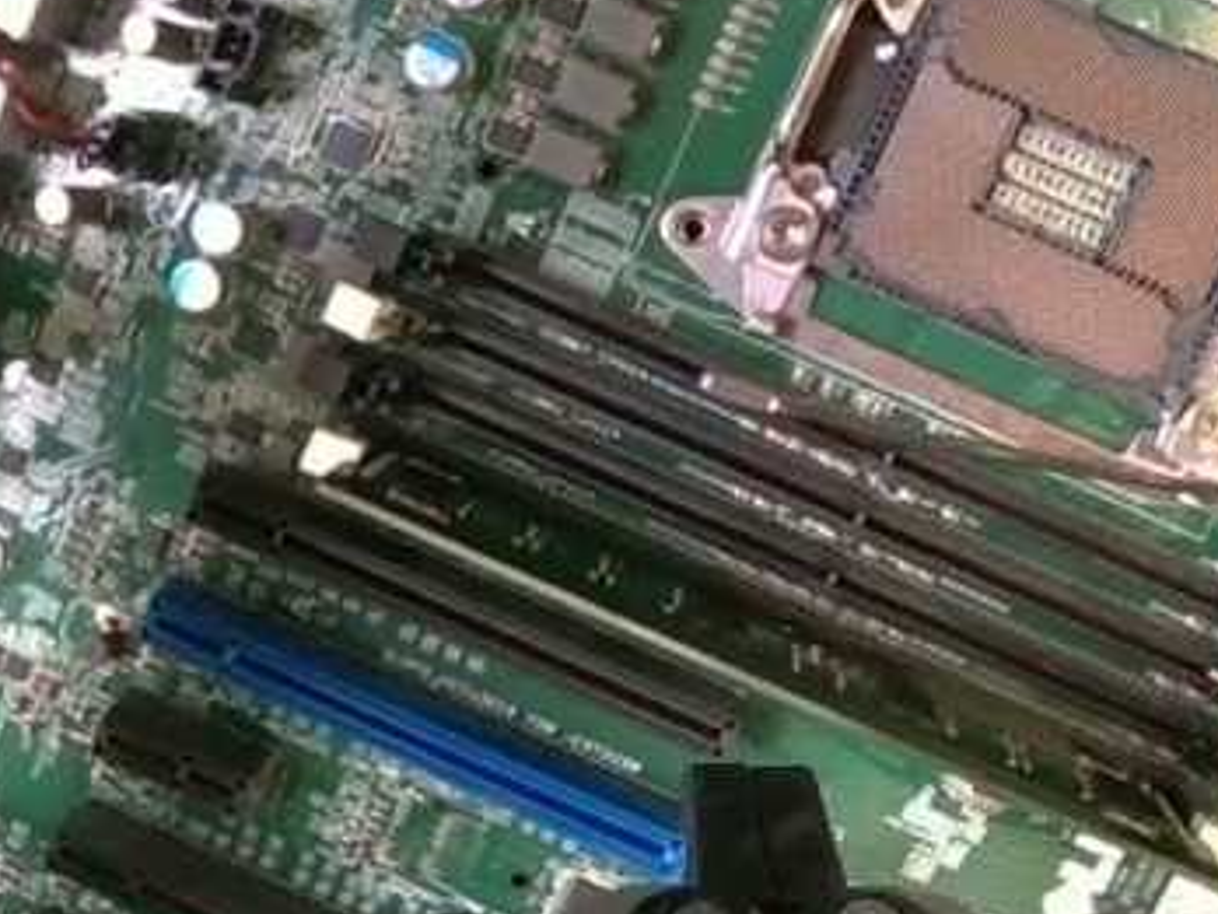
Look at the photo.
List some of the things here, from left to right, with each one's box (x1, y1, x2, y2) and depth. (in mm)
1. black RAM slot: [94, 690, 273, 809], 212 mm
2. blue PCI slot: [144, 578, 682, 879], 209 mm
3. black RAM slot: [192, 462, 738, 756], 206 mm
4. black RAM slot: [364, 413, 1218, 854], 202 mm

